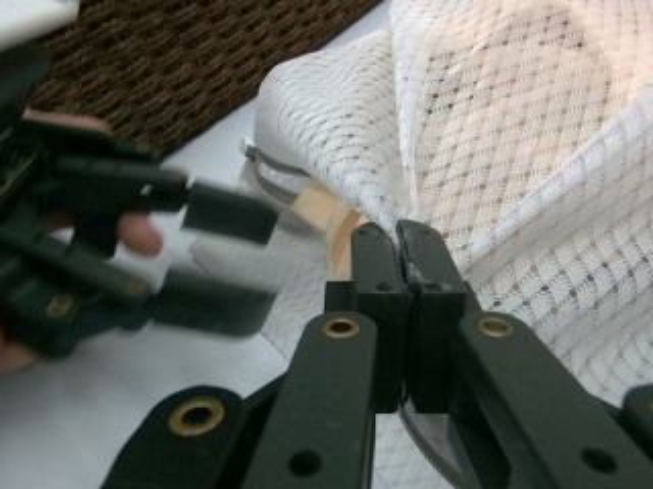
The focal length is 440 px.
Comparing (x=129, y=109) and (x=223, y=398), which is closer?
(x=223, y=398)

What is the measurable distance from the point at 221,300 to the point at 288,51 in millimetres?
265

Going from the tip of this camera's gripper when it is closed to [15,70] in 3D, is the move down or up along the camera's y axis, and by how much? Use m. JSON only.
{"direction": "up", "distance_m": 0.062}

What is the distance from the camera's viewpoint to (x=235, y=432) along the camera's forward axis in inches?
2.21

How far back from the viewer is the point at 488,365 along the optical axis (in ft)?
0.206

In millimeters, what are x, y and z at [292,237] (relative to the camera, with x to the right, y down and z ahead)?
(-16, -3, 218)

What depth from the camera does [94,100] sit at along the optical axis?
281 mm

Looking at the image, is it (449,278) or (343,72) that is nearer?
(449,278)

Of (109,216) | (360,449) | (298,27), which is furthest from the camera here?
(298,27)

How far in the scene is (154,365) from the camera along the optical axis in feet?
0.689

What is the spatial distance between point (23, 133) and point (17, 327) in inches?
3.12

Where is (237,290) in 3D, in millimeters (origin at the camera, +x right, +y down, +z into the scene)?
(-32, 17, 164)

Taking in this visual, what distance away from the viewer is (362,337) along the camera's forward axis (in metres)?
0.072

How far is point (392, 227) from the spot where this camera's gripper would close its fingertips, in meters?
0.018

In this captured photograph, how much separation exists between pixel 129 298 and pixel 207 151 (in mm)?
196

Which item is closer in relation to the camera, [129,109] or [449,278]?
[449,278]

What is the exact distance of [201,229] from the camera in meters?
0.212

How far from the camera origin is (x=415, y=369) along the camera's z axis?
0.270ft

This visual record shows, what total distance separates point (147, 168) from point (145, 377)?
0.308 ft

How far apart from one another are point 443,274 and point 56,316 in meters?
0.119

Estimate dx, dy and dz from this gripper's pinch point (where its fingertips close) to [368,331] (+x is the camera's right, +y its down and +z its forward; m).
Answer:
(-0.012, 0.006, -0.038)

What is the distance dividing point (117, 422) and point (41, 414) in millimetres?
42

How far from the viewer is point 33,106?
26.3 centimetres

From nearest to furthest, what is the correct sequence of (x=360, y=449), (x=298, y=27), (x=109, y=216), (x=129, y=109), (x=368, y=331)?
1. (x=360, y=449)
2. (x=368, y=331)
3. (x=109, y=216)
4. (x=129, y=109)
5. (x=298, y=27)

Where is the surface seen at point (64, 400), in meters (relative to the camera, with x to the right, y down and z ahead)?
(-0.119, 0.071, 0.211)

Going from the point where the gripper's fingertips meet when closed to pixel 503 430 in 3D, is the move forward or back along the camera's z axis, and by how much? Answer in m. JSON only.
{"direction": "back", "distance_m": 0.055}

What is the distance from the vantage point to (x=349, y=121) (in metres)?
0.171
